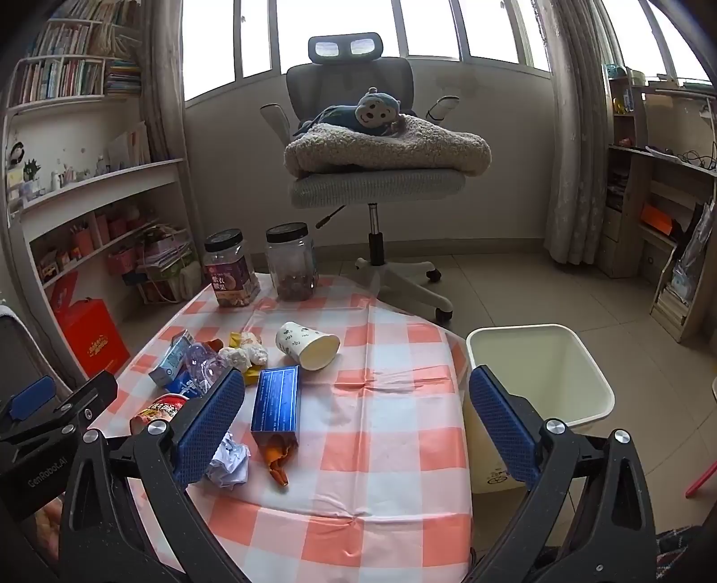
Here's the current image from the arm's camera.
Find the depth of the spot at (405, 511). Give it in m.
0.210 meters
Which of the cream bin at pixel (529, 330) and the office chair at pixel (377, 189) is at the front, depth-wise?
the cream bin
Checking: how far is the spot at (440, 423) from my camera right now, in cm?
30.7 centimeters
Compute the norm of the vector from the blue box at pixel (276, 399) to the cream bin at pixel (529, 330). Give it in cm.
44.1 centimeters
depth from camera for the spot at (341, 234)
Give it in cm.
149.4 centimeters
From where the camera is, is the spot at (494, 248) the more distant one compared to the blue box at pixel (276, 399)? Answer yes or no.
yes
